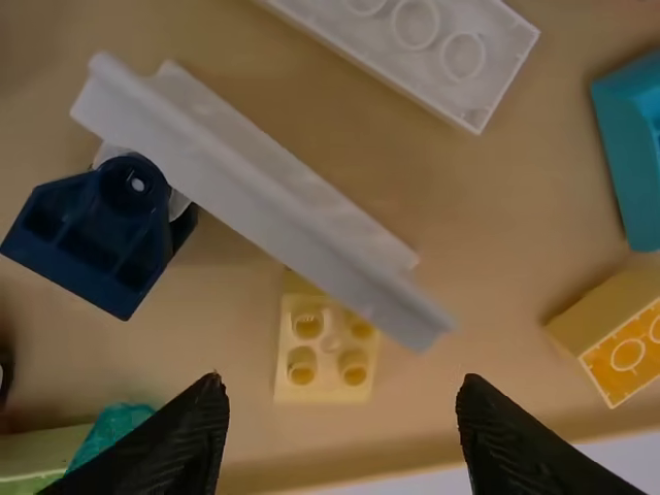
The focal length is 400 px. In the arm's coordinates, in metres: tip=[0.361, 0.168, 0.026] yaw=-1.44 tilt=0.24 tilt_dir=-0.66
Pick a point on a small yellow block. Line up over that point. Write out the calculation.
Small yellow block: at (611, 330)
Where the gripper would land: (319, 322)
Gap right in the picture: about 0.100 m
Gap up in the picture: about -0.006 m
Picture right, in the arm's axes = (cos(yaw), sin(yaw)) = (cos(-1.44), sin(-1.44)) = (0.130, -0.991)
Picture up, in the arm's axes = (-sin(yaw), cos(yaw)) = (0.991, 0.130)
Move = gap right * picture right + gap up * picture up = 0.100 * (0.130, -0.991) + (-0.006) * (0.991, 0.130) = (0.007, -0.100) m
New position = tip + move = (0.361, 0.168) + (0.007, -0.100) = (0.368, 0.068) m
Distance to move = sqrt(0.007^2 + (-0.100)^2) = 0.100 m
Already lined up (within 0.02 m)? 0.100 >= 0.02, so no
